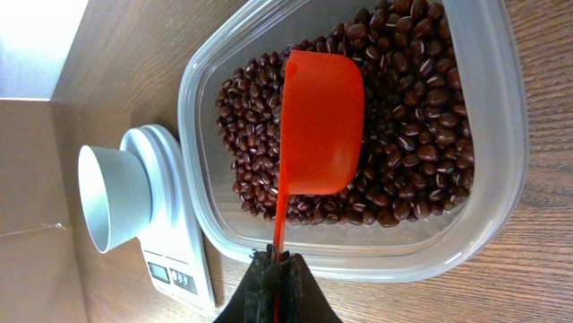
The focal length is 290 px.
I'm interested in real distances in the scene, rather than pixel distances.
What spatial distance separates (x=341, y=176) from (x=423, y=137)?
3.8cm

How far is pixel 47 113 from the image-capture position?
3.124 feet

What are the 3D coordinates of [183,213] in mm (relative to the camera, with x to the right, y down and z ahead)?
(-107, 55, 308)

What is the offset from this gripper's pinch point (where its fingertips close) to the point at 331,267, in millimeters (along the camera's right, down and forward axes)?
(18, 5, 15)

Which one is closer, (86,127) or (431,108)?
(431,108)

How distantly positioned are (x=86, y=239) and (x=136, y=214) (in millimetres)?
646

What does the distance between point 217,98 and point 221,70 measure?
0.021 m

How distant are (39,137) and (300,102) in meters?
1.149

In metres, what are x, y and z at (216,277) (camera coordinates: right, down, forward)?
(-0.075, 0.128, 0.320)

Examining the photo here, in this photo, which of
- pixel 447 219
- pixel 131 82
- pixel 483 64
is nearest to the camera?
pixel 483 64

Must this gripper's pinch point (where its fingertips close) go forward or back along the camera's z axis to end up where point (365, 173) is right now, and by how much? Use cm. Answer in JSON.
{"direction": "forward", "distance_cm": 4.0}

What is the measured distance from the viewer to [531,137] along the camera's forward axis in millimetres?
122

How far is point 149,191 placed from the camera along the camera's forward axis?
0.318 meters

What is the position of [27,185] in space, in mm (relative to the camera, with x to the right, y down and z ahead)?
(-799, 74, 895)

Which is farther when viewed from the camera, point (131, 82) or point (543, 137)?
point (131, 82)

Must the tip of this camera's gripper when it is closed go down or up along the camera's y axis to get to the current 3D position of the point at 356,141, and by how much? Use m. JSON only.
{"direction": "up", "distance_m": 0.042}

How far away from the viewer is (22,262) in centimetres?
86.6

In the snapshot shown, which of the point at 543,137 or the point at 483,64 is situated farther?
the point at 543,137

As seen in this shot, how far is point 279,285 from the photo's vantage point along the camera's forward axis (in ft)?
0.255

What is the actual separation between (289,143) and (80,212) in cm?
92.8

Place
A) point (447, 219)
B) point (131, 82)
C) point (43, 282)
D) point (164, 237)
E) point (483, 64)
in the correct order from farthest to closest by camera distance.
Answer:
point (43, 282), point (131, 82), point (164, 237), point (447, 219), point (483, 64)

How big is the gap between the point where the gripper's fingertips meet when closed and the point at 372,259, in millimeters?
31

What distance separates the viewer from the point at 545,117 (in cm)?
11.8

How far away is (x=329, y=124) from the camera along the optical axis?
0.342 ft

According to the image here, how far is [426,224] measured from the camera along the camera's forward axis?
0.377ft

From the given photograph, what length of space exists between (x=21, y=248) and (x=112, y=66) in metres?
0.756

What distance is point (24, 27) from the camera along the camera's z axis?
0.584m
